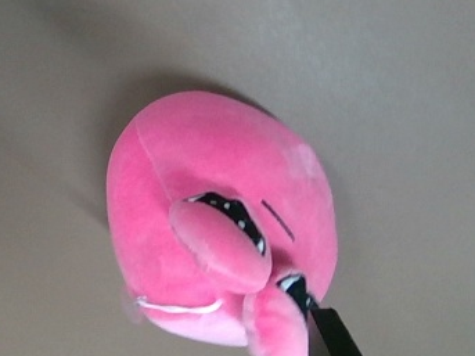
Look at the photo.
(1) Before I do anything, I need to know how wide the toy near x=220, y=201 is.
A. 32.0 cm
B. 17.1 cm
Solution: B
